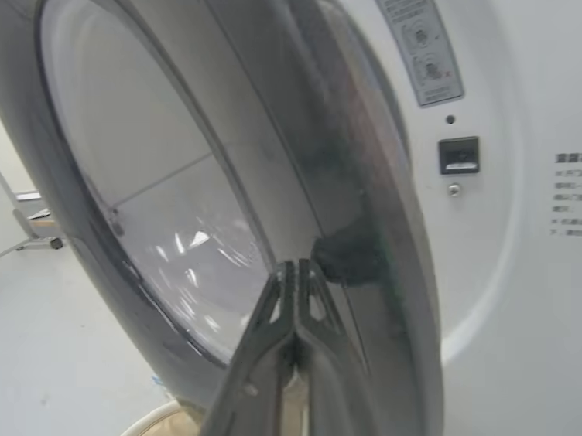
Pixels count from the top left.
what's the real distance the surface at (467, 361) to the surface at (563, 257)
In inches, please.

Roughly 4.2 inches.

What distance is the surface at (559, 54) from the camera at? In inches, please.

About 6.2 inches.

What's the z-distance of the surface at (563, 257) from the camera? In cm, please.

19.8 centimetres from the camera.

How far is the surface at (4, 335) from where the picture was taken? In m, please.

1.242 metres.

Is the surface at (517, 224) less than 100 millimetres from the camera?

No

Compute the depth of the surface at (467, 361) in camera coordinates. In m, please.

0.265 metres or so.

